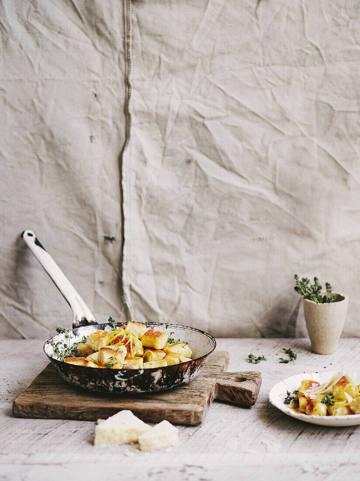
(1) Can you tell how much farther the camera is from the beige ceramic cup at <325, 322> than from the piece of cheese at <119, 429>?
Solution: 28 cm.
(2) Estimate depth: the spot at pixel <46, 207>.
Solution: 121 cm.
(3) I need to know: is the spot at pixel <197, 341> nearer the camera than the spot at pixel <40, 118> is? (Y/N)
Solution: Y.
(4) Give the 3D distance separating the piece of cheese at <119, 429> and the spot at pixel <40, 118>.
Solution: 61 cm.
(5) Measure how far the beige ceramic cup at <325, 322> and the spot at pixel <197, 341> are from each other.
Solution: 25 cm.
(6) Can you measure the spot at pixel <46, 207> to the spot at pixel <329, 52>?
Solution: 58 cm.
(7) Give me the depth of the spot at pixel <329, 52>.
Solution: 117 cm.
